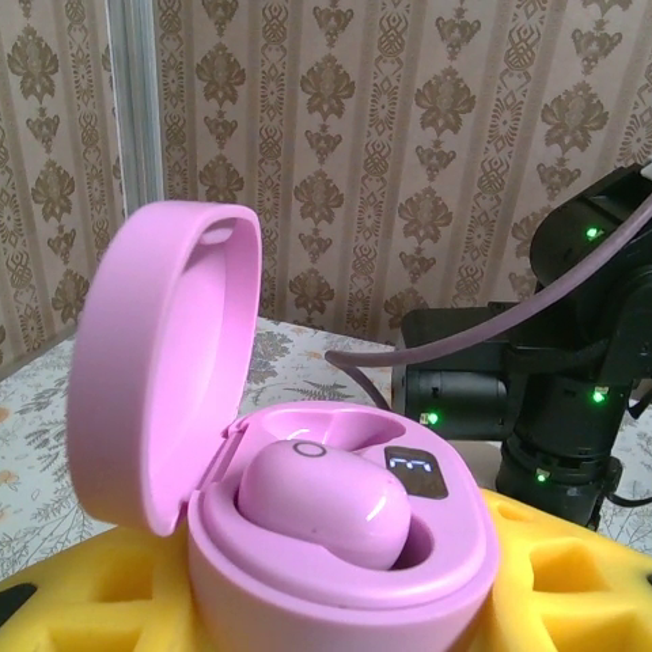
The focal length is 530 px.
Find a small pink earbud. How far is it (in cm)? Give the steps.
Location: (319, 495)
Endpoints: (248, 466), (408, 530)
Size in pixels = sqrt((408 - 248)**2 + (530 - 466)**2) = 172 px
Real size ~ 2.2 cm
Depth = focal length * real size / size in pixels = 530 * 2.2 / 172 = 6.8 cm
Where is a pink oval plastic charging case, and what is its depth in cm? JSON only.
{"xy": [428, 598], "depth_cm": 5.8}
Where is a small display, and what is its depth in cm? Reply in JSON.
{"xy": [416, 467], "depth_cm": 8.1}
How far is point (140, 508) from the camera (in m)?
0.061
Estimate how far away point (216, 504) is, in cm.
6.8
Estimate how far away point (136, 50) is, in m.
0.661
